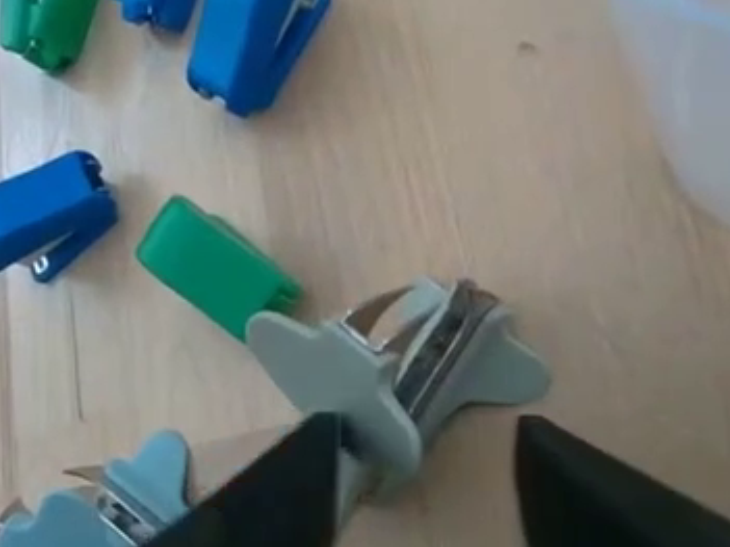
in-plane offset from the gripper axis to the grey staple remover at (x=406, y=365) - 0.5 cm left, then 0.6 cm up.
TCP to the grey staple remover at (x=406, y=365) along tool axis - 2.0 cm.
